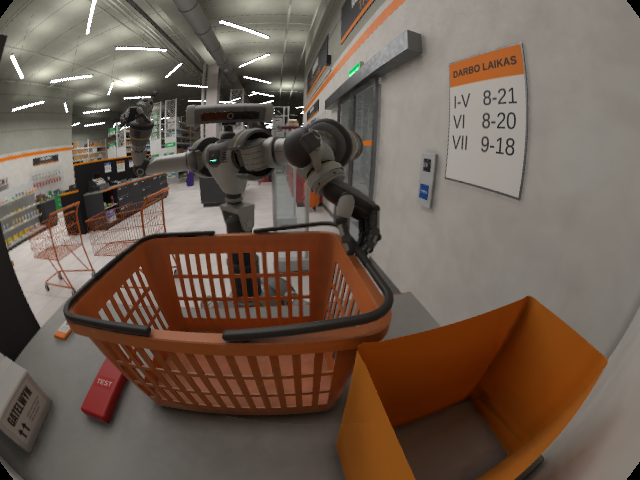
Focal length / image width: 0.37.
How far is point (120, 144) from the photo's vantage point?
8940 mm

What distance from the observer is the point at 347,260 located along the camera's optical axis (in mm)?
369

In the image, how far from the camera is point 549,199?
0.652 meters

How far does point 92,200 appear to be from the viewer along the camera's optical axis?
11.228 feet

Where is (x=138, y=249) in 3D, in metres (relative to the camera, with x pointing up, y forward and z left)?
(-0.019, 0.370, 0.362)

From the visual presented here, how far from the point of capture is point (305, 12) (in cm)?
514.5

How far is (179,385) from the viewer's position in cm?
24.0

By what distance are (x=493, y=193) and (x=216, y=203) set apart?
5748mm

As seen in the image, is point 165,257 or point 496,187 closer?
point 165,257

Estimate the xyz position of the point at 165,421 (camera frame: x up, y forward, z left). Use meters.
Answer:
(-0.310, 0.252, 0.264)

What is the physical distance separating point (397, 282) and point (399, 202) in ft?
2.479

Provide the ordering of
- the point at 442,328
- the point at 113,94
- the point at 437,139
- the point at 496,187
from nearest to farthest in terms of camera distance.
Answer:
the point at 442,328 < the point at 496,187 < the point at 437,139 < the point at 113,94

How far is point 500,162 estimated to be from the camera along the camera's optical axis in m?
0.905

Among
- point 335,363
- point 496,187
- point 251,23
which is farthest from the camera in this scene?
point 251,23

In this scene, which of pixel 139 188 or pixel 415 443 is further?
pixel 139 188

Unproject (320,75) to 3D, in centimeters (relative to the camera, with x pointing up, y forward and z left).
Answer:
(422.9, 501.1, -1.3)

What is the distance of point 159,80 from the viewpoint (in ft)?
30.254

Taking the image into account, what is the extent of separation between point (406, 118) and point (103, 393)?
2333 millimetres

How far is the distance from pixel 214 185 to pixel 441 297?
17.909 feet

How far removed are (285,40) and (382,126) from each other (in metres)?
8.293

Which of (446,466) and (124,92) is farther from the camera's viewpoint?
(124,92)

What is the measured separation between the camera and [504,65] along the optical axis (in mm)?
689

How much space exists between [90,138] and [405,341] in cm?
2164.1
